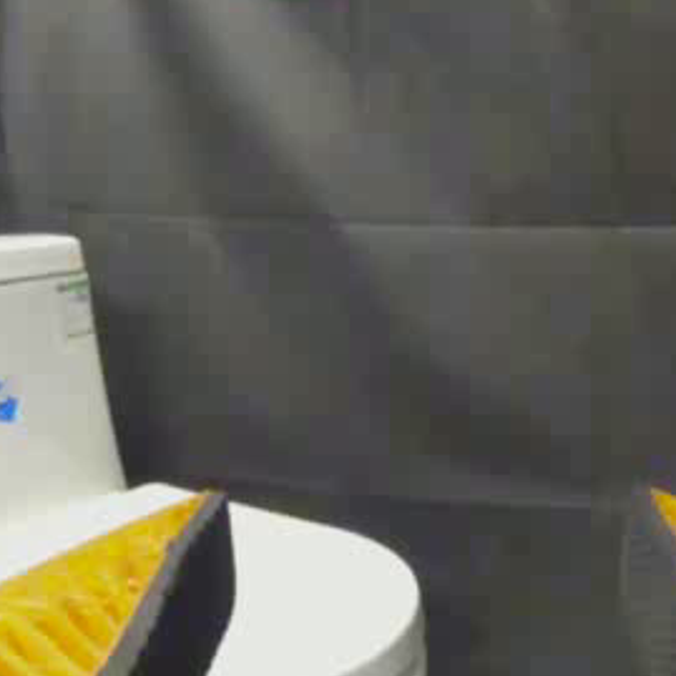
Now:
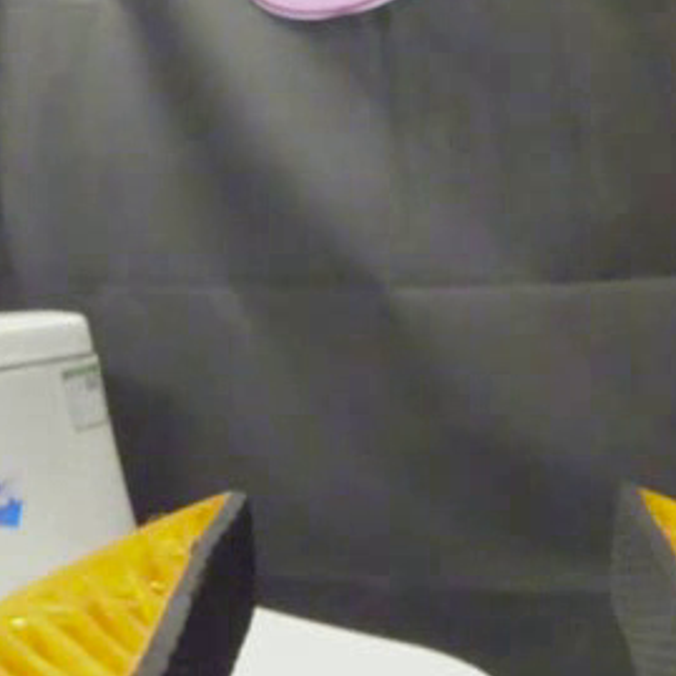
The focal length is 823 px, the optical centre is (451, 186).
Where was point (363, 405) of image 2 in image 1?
[313, 327]
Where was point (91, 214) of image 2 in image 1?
[84, 150]
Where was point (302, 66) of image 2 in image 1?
[277, 27]
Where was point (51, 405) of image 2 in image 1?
[46, 315]
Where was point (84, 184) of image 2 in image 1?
[79, 125]
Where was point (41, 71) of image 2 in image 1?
[44, 20]
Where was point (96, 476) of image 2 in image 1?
[82, 378]
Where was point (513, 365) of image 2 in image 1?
[443, 297]
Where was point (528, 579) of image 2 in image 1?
[449, 489]
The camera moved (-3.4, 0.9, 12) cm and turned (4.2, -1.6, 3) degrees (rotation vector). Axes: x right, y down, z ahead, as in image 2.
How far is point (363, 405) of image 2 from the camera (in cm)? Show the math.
In image 1: (313, 327)
Lens distortion: too large to triangulate
Depth ≈ 79.0 cm
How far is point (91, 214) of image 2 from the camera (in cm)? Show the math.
In image 1: (84, 150)
Lens distortion: too large to triangulate
Depth ≈ 86.3 cm
